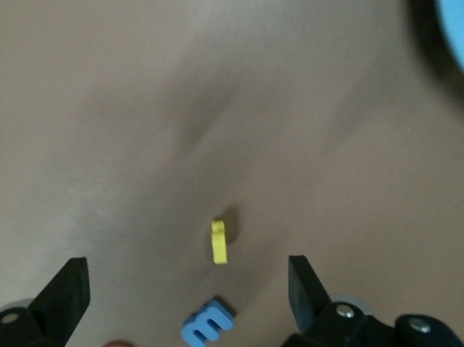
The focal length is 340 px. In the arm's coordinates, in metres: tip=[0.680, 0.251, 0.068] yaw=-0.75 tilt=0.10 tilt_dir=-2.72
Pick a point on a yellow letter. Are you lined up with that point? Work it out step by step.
Yellow letter: pixel (220, 242)
Going straight down, the gripper lands at: (198, 202)
Gap right in the image ~ 0.015 m
Gap up in the image ~ -0.019 m
Image right, in the arm's axes = (cos(yaw), sin(yaw)) = (cos(-0.75), sin(-0.75)) = (0.732, -0.682)
Image up, in the arm's axes = (-sin(yaw), cos(yaw)) = (0.682, 0.732)
Move = gap right * image right + gap up * image up = 0.015 * (0.732, -0.682) + (-0.019) * (0.682, 0.732) = (-0.002, -0.024) m
Target = tip + move = (0.680, 0.251) + (-0.002, -0.024) = (0.678, 0.227) m
Length of the move = sqrt((-0.002)**2 + (-0.024)**2) = 0.024 m
Lined up (within 0.02 m)? 0.024 >= 0.02, so no
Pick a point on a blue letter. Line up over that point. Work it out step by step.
Blue letter: pixel (210, 322)
Going straight down, the gripper lands at: (198, 202)
Gap right in the image ~ 0.007 m
Gap up in the image ~ -0.093 m
Image right, in the arm's axes = (cos(yaw), sin(yaw)) = (cos(-0.75), sin(-0.75)) = (0.732, -0.682)
Image up, in the arm's axes = (-sin(yaw), cos(yaw)) = (0.682, 0.732)
Move = gap right * image right + gap up * image up = 0.007 * (0.732, -0.682) + (-0.093) * (0.682, 0.732) = (-0.058, -0.073) m
Target = tip + move = (0.680, 0.251) + (-0.058, -0.073) = (0.622, 0.178) m
Length of the move = sqrt((-0.058)**2 + (-0.073)**2) = 0.093 m
Lined up before the move (within 0.02 m)? 0.093 >= 0.02, so no
